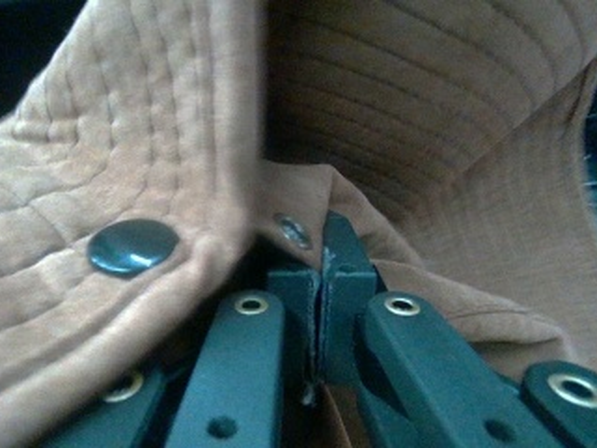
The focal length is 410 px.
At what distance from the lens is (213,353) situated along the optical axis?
61mm

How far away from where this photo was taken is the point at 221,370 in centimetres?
5.8

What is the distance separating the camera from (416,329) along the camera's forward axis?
0.068 meters

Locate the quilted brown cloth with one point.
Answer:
[426, 112]

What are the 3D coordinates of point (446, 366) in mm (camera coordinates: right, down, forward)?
(21, 20, 60)

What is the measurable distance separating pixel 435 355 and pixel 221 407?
0.106 ft

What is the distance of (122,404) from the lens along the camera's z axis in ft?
0.183

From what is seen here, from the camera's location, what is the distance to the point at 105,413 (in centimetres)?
5.4

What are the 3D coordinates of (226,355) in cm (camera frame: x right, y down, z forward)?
(-1.1, 2.0, 6.1)

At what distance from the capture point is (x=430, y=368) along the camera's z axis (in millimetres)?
59

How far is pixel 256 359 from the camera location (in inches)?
2.38

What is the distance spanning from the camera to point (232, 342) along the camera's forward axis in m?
0.064

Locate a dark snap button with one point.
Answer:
[133,247]

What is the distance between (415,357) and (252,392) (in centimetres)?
2.5
